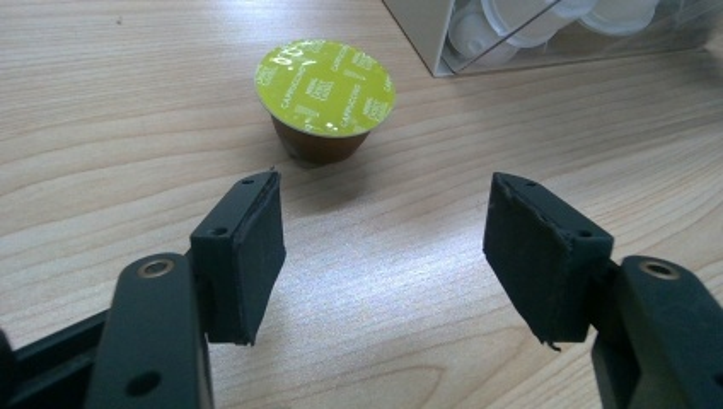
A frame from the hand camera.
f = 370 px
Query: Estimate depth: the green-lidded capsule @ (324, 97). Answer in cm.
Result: 13.6 centimeters
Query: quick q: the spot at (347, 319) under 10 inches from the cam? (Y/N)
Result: Y
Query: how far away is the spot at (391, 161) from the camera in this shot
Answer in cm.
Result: 17.3 centimeters
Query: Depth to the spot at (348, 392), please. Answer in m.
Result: 0.119 meters
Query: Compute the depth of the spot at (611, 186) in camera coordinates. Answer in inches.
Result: 7.6 inches
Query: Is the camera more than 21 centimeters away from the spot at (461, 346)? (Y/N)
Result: N
